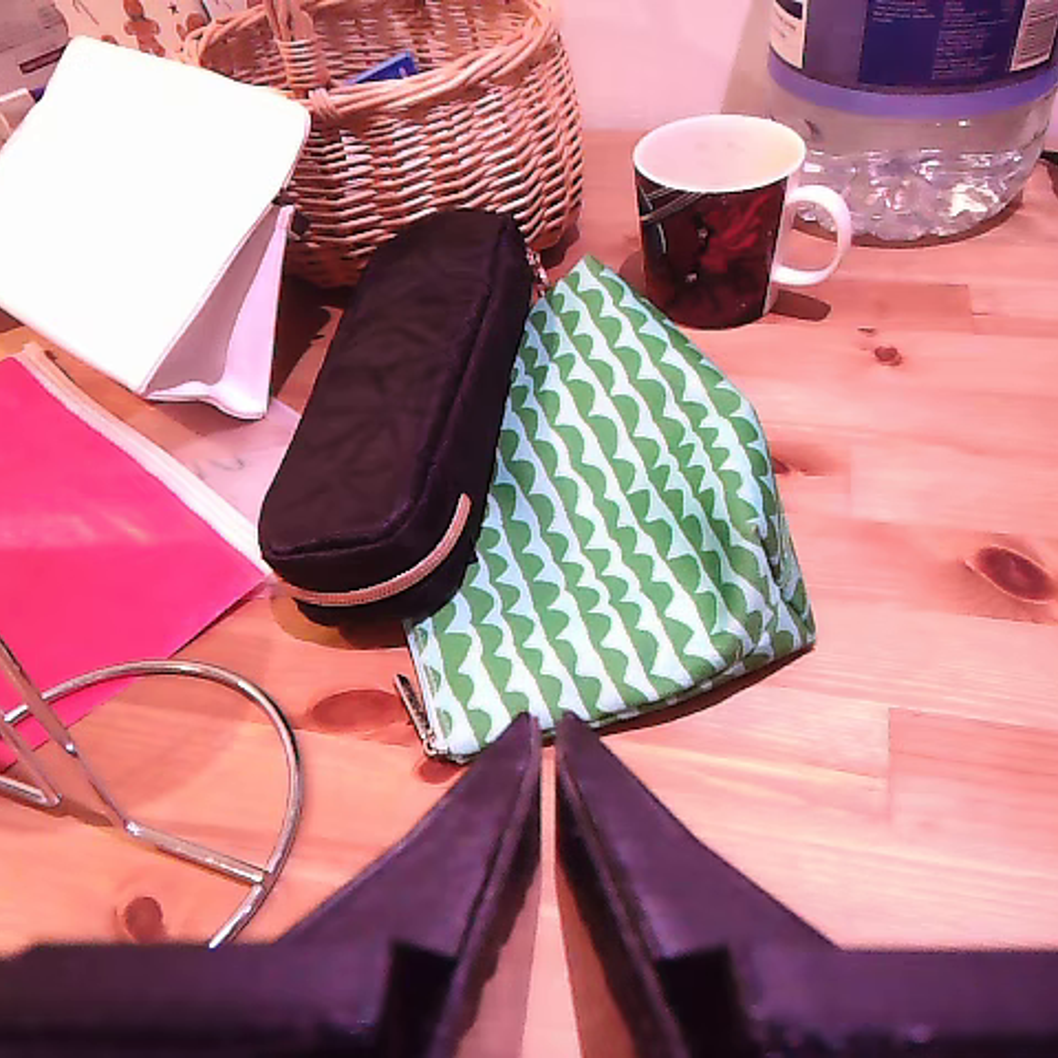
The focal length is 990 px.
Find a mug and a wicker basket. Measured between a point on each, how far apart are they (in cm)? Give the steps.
Mug: at (715, 210), depth ≈ 46.3 cm
Wicker basket: at (395, 113), depth ≈ 47.6 cm
Gap in the image plane ≈ 15.8 cm
Depth gap = 47.6 - 46.3 = 1.3 cm
Total distance = √(gap in the image plane² + depth gap²) = √(15.8² + 1.3²) = 15.9 cm
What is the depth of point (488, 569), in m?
0.389
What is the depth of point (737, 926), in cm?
8.1
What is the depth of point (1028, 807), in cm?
31.6
